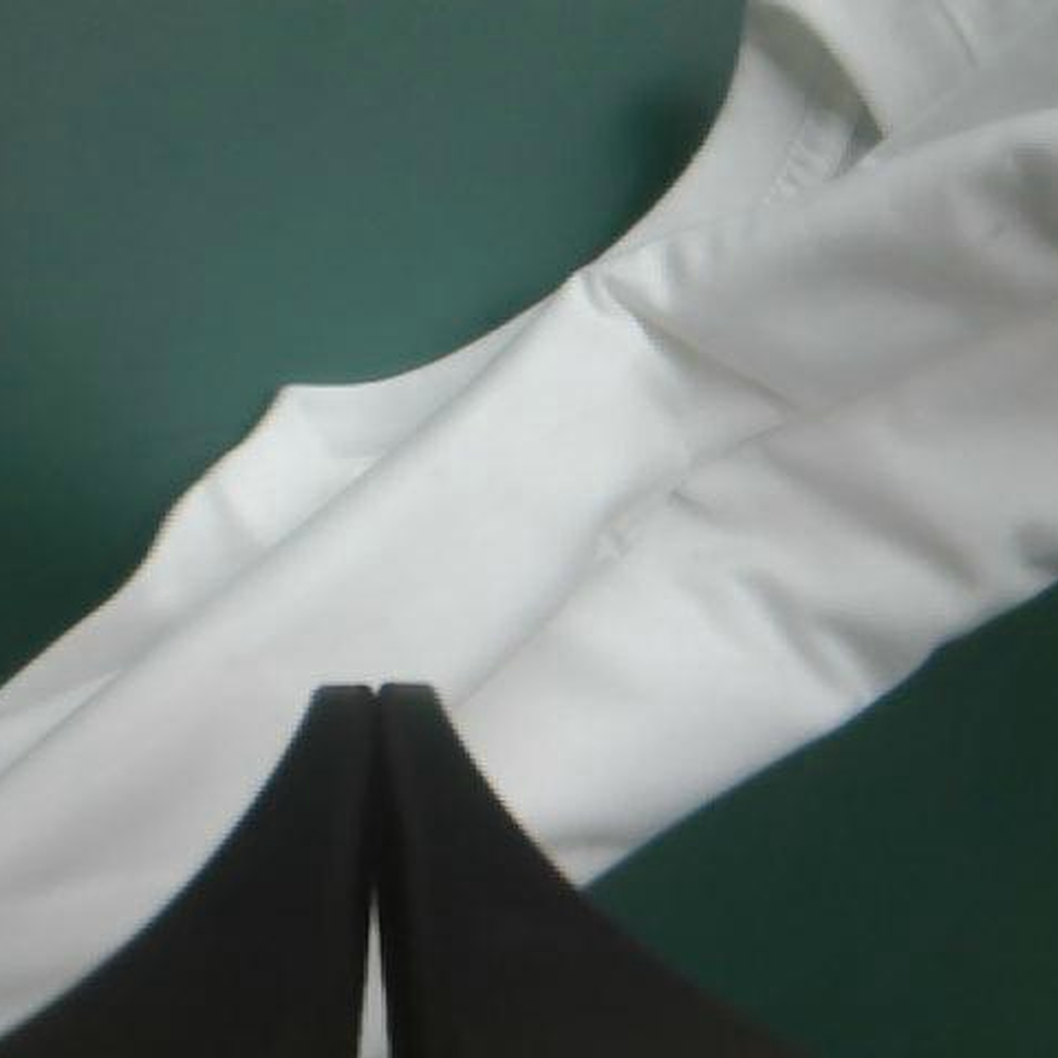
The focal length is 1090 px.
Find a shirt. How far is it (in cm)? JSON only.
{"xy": [558, 508], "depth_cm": 23.8}
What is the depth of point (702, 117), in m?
0.245
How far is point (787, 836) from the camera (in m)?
0.251
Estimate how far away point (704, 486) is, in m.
0.251
